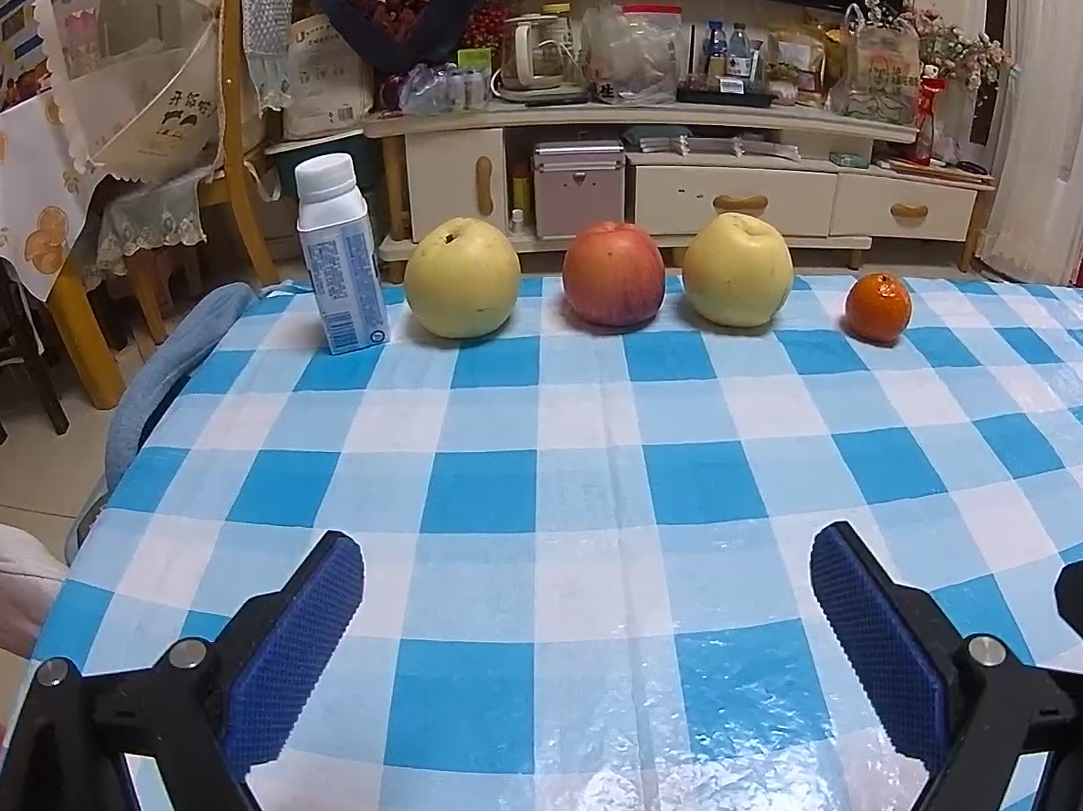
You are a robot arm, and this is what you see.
1. Between the checked table at [595, 475] and the small orange at [878, 308], which is further from where the shot was taken?
the small orange
2. Tell me how far into the scene the yellow pear at [462, 279] sits, measured from the camera.
0.355 m
3. Range to the red apple at [613, 274]?
0.366 m
